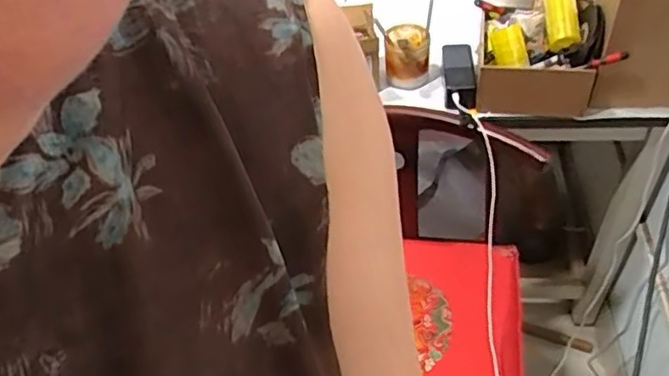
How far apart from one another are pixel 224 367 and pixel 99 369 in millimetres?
48

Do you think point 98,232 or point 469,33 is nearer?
point 98,232

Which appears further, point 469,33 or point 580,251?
point 580,251

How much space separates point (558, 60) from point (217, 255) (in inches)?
37.21

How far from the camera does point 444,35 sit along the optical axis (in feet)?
3.842

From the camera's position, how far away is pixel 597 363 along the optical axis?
1456 millimetres

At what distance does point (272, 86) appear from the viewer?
0.239 m

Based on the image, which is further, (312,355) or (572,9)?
(572,9)

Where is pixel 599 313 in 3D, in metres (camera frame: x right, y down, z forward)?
(0.674, 0.319, 1.533)

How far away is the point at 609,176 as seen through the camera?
4.965ft

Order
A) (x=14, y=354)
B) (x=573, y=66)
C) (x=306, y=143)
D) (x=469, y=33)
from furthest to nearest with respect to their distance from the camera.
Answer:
1. (x=469, y=33)
2. (x=573, y=66)
3. (x=306, y=143)
4. (x=14, y=354)

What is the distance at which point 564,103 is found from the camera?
3.541ft

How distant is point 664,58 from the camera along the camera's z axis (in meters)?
0.997

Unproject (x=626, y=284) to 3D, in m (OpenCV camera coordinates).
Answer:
(0.652, 0.216, 1.348)

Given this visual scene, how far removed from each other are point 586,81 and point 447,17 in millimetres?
295

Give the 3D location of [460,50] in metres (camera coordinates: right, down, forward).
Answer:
(0.232, -0.251, 1.141)

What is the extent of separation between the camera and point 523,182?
5.832 feet

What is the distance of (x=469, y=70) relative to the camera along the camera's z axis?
3.664ft

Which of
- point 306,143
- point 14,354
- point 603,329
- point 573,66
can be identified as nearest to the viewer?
point 14,354

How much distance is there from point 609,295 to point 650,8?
72.0cm

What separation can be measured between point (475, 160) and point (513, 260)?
714 millimetres

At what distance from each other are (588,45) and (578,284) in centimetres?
75.0

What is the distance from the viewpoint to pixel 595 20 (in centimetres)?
103.5
